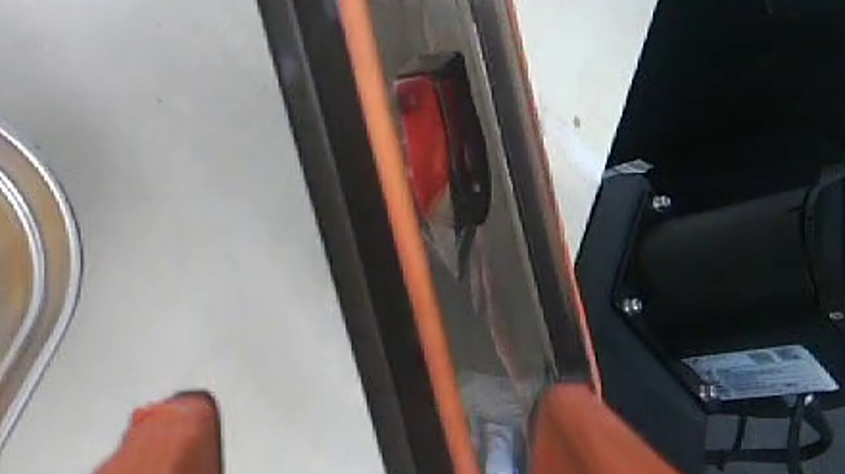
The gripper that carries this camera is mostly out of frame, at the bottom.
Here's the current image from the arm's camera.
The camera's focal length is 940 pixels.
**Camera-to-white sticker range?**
0.458 meters

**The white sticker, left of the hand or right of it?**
right

